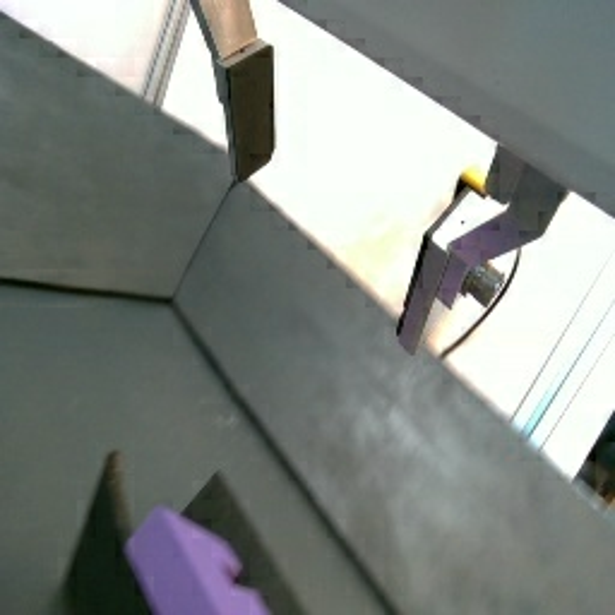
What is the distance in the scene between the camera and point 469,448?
15.76 inches

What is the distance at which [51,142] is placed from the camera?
40.3cm

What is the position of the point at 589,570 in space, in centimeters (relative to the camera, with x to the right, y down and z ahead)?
(26.5, 17.9, 34.3)

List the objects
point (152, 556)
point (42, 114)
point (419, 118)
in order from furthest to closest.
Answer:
1. point (419, 118)
2. point (42, 114)
3. point (152, 556)

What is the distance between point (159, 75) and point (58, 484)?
2.741 feet

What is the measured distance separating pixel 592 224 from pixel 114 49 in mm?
946

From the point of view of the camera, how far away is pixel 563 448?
0.454 meters

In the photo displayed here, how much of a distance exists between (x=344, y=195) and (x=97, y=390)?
16.85 inches

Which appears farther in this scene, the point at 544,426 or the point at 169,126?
the point at 169,126

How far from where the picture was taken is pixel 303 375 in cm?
45.0

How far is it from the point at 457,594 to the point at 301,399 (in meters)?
0.207

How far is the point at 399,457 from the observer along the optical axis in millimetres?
398

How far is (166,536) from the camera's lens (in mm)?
174

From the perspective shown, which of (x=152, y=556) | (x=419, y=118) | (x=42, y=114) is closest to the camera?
(x=152, y=556)

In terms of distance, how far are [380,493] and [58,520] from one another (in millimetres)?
279

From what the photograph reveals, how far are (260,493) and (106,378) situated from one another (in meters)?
0.167

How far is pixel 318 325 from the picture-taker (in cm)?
48.4

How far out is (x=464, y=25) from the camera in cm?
6.3

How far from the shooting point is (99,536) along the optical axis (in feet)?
0.642

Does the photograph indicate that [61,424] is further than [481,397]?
No

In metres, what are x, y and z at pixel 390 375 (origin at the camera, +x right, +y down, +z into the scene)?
(0.107, 0.059, 0.446)

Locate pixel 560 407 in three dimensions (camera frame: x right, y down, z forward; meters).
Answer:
(0.304, 0.085, 0.435)

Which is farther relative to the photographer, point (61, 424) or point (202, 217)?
point (202, 217)
